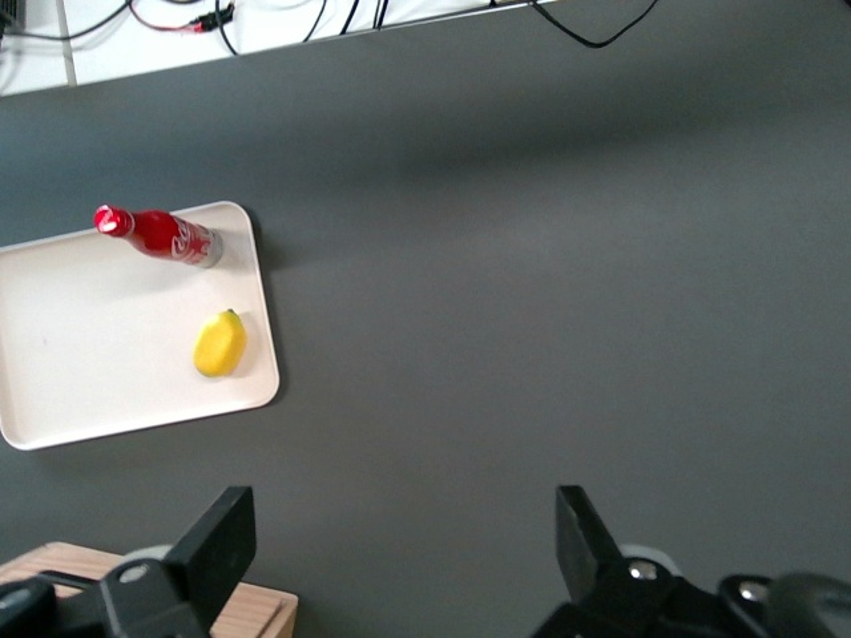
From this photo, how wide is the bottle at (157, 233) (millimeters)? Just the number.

50

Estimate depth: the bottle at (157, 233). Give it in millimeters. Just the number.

525

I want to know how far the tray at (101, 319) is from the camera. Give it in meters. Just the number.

0.672

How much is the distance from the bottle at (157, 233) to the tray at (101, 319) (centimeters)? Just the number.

23.0

